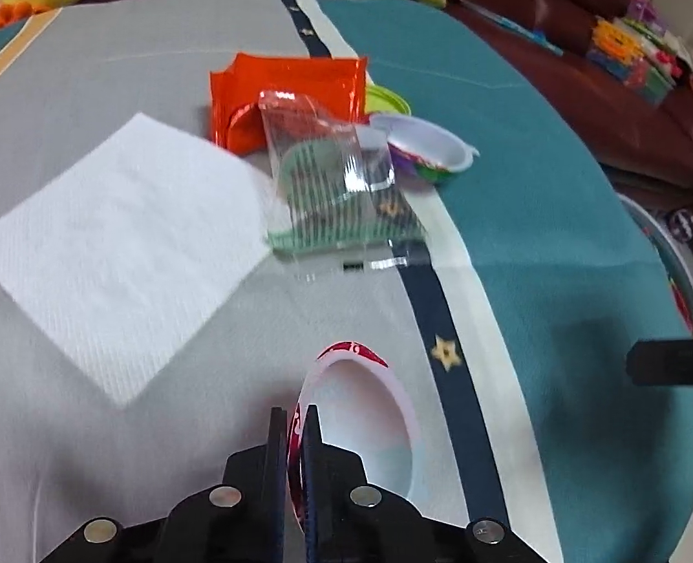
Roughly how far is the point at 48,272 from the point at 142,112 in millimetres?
137

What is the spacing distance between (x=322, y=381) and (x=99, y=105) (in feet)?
0.83

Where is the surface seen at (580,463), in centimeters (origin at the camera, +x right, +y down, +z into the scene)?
(12.1, 8.5, 15.8)

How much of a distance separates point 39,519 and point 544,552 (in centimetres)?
20.7

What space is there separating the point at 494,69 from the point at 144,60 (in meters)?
0.37

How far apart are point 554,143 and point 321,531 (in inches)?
14.91

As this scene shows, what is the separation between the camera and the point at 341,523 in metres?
0.07

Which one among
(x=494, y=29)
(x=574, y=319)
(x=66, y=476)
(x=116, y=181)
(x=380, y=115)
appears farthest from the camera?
(x=494, y=29)

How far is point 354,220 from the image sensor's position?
183mm

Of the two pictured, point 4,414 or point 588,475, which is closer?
point 4,414

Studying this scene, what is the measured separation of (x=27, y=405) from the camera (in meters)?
0.11

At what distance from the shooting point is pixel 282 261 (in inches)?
7.10

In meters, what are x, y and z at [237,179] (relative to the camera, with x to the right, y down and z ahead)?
(-0.056, -0.055, 0.201)

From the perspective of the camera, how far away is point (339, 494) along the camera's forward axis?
7.4cm

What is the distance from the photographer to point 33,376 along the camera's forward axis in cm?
12.0

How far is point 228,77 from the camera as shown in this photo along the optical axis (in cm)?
20.1

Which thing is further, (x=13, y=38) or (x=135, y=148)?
(x=13, y=38)

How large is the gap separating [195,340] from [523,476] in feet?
0.50

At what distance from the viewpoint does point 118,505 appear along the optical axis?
10.5 centimetres

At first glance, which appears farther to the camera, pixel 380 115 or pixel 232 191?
pixel 380 115

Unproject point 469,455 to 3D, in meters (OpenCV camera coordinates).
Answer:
(0.053, 0.070, 0.149)

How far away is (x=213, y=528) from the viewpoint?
59mm

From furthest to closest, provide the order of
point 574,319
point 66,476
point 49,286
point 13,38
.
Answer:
1. point 13,38
2. point 574,319
3. point 49,286
4. point 66,476
